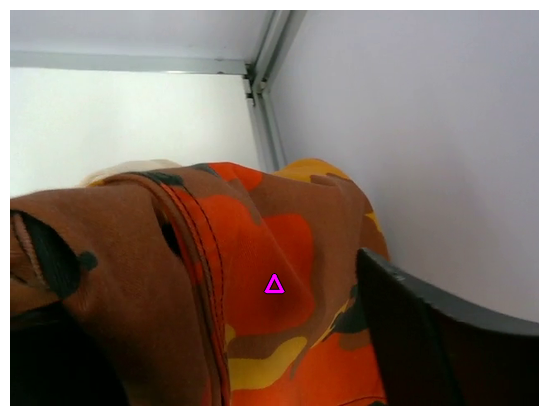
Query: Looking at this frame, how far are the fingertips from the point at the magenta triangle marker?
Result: 2.0 cm
